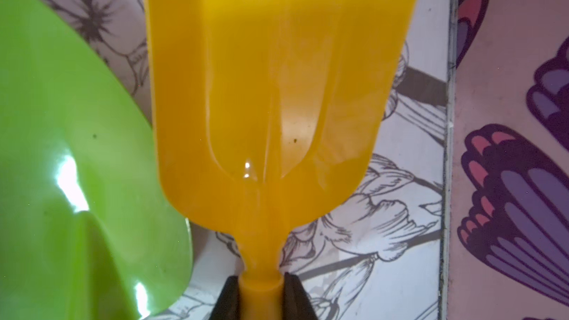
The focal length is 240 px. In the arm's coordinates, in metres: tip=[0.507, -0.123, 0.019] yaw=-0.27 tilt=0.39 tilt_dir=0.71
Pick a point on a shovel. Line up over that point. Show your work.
Shovel: at (62, 251)
Going straight down, the gripper lands at: (263, 290)
Gap right in the image ≈ -0.068 m
Gap up in the image ≈ 0.023 m
Image right, in the arm's axes = (cos(yaw), sin(yaw)) = (cos(-0.27), sin(-0.27)) = (0.964, -0.267)
Image up, in the arm's axes = (-sin(yaw), cos(yaw)) = (0.267, 0.964)
Move = gap right × image right + gap up × image up = -0.068 × (0.964, -0.267) + 0.023 × (0.267, 0.964) = (-0.059, 0.040) m
Target = tip + move = (0.507, -0.123) + (-0.059, 0.040) = (0.448, -0.083) m
Distance to move = √((-0.059)² + 0.040²) = 0.071 m
Lined up already (within 0.02 m)? 0.071 ≥ 0.02, so no
